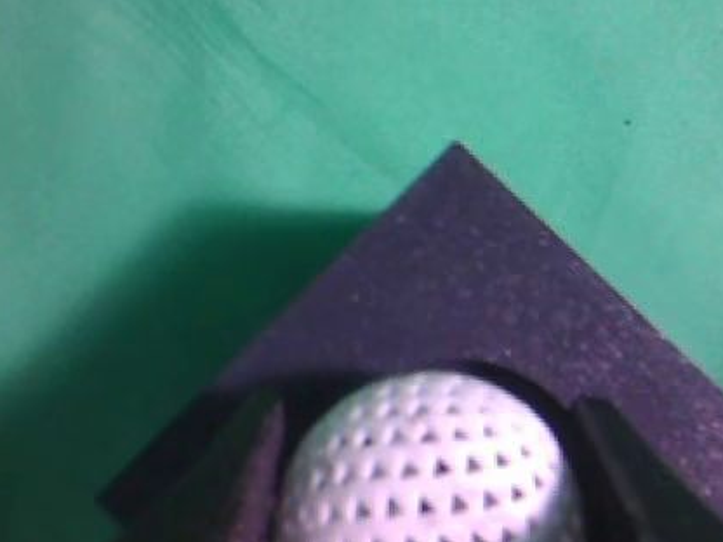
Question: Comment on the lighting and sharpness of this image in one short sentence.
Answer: The image is soft and grainy, with a dark shadow falling on the left side.

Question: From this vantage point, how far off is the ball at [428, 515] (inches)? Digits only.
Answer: 3.8

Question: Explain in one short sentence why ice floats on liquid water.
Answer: Ice is less dense than liquid water because its molecules are spaced farther apart when frozen.

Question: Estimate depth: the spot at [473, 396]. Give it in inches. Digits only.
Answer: 4.2

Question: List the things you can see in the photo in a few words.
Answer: White dimpled dome, dark flat-sided object, green surface

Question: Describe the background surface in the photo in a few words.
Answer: A smooth green surface, faintly creased

